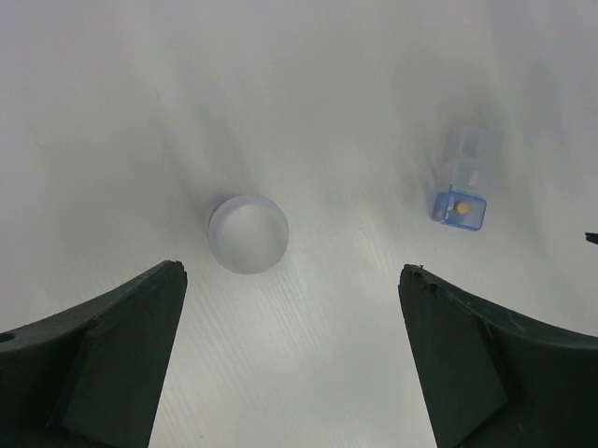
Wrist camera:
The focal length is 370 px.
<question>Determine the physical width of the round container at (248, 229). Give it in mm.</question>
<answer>about 45 millimetres</answer>
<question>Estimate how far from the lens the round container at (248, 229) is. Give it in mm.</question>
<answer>about 201 millimetres</answer>
